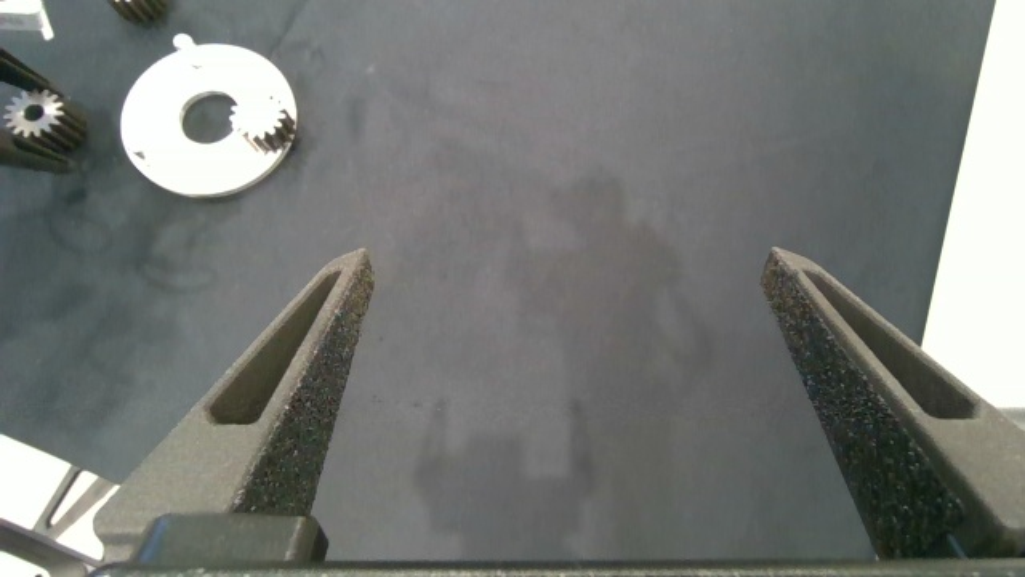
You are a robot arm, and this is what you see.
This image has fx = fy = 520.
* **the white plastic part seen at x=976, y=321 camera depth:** 44.3 cm.
